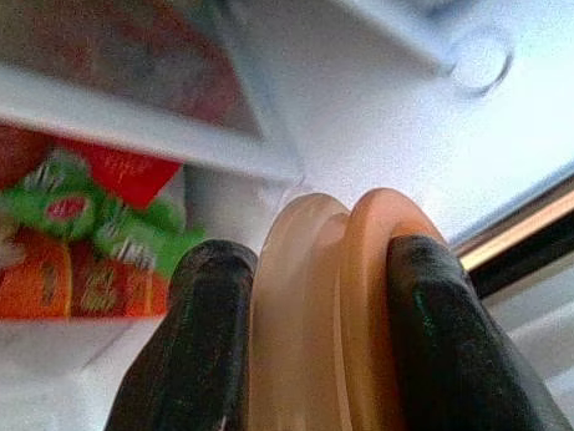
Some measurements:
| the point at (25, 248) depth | 366 mm |
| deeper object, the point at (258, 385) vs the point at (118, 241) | the point at (118, 241) |
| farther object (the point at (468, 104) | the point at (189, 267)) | the point at (468, 104) |
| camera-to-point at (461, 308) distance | 68 mm |
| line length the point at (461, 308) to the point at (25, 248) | 367 mm |
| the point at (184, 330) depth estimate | 66 mm |
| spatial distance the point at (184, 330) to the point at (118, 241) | 359 mm |
